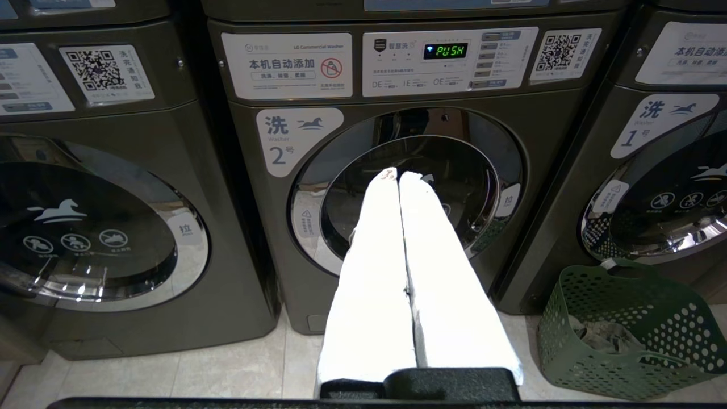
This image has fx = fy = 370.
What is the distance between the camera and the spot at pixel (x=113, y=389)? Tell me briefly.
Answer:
Its depth is about 111.3 centimetres.
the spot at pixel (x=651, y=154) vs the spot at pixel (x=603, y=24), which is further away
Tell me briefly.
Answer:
The spot at pixel (x=651, y=154), by depth.
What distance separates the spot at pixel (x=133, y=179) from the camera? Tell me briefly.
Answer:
It's about 69.9 centimetres away.
